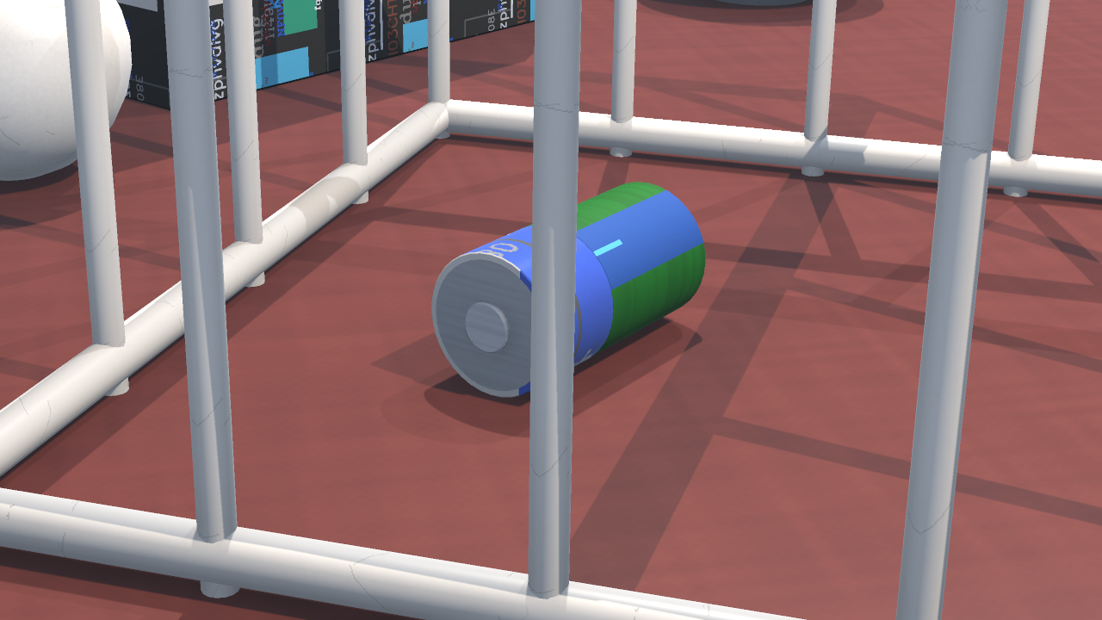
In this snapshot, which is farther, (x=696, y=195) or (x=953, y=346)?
(x=696, y=195)

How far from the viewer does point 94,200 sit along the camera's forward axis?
30.2cm

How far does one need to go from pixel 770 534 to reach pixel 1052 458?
5.6 cm

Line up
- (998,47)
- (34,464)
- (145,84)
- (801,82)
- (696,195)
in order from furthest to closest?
(801,82), (145,84), (696,195), (34,464), (998,47)

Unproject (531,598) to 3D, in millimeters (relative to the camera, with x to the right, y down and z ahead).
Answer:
(-3, 37, 238)

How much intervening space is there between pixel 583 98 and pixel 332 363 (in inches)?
7.50

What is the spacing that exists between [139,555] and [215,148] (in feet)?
0.196

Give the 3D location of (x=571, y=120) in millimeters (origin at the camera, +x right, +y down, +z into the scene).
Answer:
(2, -22, 215)

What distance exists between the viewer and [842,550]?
10.56 inches

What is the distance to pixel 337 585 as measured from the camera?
24.5 cm

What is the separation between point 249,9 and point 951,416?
18.1 centimetres

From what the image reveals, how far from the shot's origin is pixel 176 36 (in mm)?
224

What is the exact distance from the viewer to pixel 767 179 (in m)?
0.435

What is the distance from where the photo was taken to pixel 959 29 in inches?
7.79

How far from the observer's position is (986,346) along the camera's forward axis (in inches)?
13.44

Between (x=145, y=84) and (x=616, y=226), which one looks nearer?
(x=616, y=226)

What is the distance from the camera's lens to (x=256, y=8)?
1.623ft

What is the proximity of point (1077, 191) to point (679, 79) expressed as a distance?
137 mm

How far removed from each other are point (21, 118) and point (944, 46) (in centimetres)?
29.1

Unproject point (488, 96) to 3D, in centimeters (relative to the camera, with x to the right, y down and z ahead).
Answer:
(-1.7, -5.8, 50.1)

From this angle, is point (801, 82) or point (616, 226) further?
point (801, 82)

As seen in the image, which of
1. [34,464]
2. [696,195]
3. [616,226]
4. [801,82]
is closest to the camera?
[34,464]

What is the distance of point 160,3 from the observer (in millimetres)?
473
